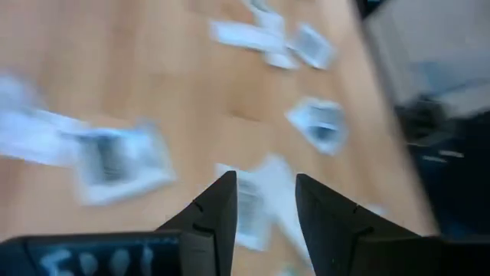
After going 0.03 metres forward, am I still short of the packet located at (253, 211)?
Yes

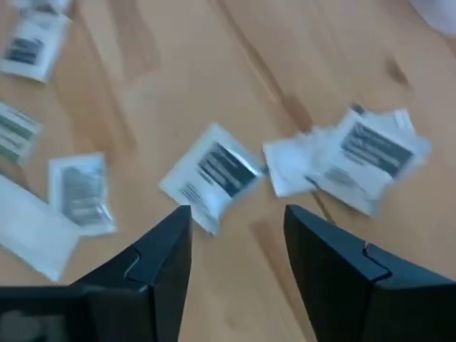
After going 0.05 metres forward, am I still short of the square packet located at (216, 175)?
Yes

